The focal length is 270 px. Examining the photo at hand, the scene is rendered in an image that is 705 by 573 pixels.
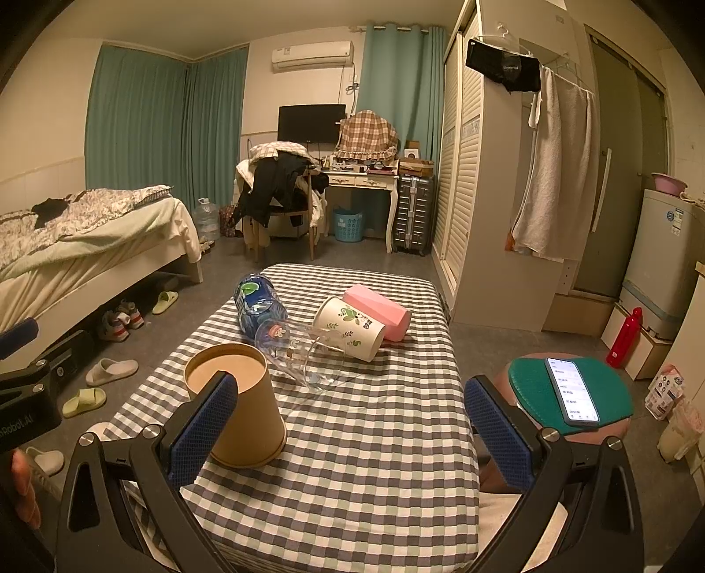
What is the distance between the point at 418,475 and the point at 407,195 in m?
2.267

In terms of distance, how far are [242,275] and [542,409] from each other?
186.3 cm

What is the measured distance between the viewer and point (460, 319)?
1.392m

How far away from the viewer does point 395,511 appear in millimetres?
166

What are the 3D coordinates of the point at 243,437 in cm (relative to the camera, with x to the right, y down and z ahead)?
(-8.6, 11.1, 18.1)

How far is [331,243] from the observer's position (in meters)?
2.545

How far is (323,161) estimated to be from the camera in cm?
252.6

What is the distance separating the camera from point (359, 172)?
2209 millimetres

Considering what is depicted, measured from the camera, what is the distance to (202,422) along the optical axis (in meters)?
0.074

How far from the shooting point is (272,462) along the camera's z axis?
20.2cm

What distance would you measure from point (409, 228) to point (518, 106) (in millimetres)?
1507

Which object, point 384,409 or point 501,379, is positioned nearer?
point 384,409

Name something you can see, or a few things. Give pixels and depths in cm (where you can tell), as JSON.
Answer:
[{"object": "brown paper cup", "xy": [238, 410]}, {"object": "checked table", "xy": [375, 463], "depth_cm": 21.1}]

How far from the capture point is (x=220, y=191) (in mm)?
2931

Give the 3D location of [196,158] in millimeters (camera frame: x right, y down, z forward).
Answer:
(-2030, -1784, 2785)

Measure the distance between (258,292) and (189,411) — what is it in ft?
1.013

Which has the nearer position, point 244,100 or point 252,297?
point 252,297
